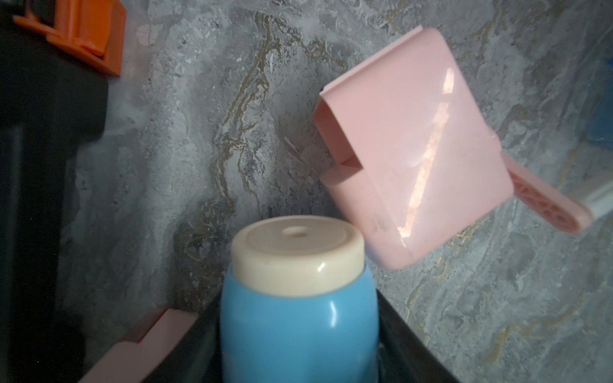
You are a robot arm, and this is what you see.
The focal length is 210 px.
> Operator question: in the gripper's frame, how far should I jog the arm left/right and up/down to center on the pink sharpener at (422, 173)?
4.6 cm to the right, then 5.3 cm up.
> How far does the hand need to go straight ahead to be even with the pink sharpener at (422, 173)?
About 1.3 cm.
